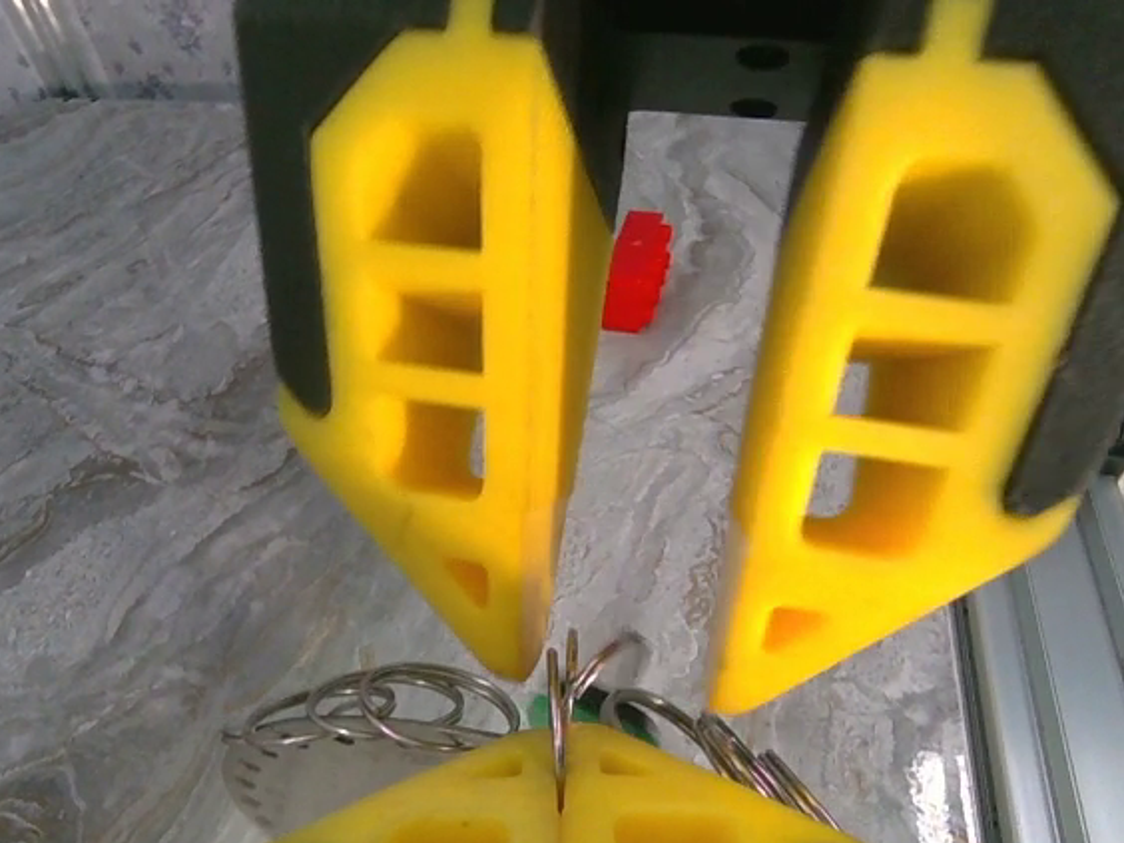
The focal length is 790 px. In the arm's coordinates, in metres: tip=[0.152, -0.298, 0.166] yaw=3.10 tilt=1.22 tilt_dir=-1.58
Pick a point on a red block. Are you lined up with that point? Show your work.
Red block: at (640, 270)
Spot straight below the gripper: below the picture
Error right in the picture ≈ 0.034 m
Error up in the picture ≈ 0.299 m
Picture right, in the arm's axes = (cos(yaw), sin(yaw)) = (cos(3.10), sin(3.10)) = (-0.999, 0.042)
Picture up, in the arm's axes = (-sin(yaw), cos(yaw)) = (-0.042, -0.999)
Move = error right × picture right + error up × picture up = 0.034 × (-0.999, 0.042) + 0.299 × (-0.042, -0.999) = (-0.047, -0.297) m
Target = tip + move = (0.152, -0.298) + (-0.047, -0.297) = (0.105, -0.595) m
Distance to move = √((-0.047)² + (-0.297)²) = 0.301 m
Lined up (within 0.02 m)? 0.301 ≥ 0.02, so no
